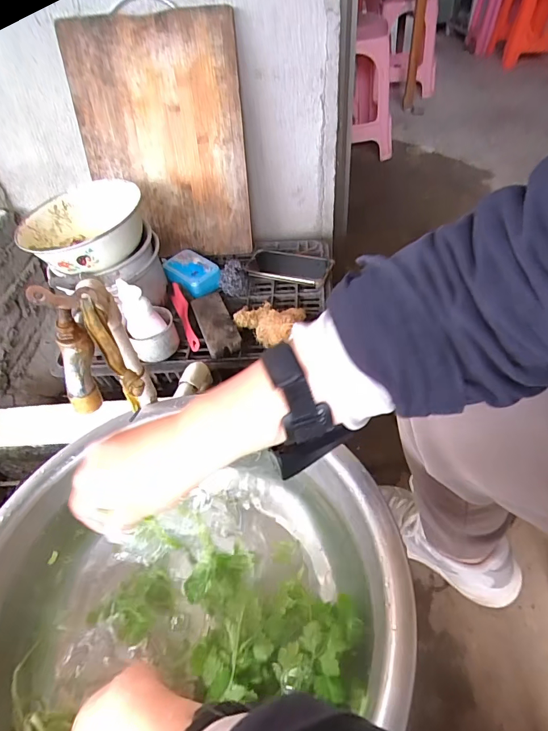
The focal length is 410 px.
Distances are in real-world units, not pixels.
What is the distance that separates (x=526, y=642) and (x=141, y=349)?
2.363 ft

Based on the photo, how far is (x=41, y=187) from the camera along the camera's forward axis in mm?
894

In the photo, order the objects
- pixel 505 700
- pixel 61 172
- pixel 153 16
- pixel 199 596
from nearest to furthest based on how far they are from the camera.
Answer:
pixel 199 596
pixel 505 700
pixel 153 16
pixel 61 172

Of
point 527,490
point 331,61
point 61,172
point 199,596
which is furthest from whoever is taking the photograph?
point 61,172

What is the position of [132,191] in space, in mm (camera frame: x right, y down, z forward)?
(-235, -290, 683)

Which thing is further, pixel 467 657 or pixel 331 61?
pixel 331 61

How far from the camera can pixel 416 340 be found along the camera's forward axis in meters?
0.25

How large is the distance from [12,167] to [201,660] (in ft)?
3.19

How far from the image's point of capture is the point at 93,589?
0.39m

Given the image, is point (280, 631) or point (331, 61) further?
point (331, 61)

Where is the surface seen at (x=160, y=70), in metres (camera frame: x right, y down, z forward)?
(-0.193, -0.502, 0.695)

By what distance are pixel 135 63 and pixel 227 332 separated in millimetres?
481

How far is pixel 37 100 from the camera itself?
751 millimetres

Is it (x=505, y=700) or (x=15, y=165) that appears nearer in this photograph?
(x=505, y=700)

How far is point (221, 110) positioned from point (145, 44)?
15.1 cm

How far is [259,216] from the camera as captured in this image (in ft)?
2.98

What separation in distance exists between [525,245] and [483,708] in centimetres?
64.2

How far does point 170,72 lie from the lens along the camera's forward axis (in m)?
0.69

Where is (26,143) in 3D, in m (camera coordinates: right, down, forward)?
(-0.496, -0.445, 0.822)

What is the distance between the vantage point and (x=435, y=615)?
62.8cm

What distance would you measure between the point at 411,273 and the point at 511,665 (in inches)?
24.68

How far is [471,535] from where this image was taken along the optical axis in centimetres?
49.3

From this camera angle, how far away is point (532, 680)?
0.56m
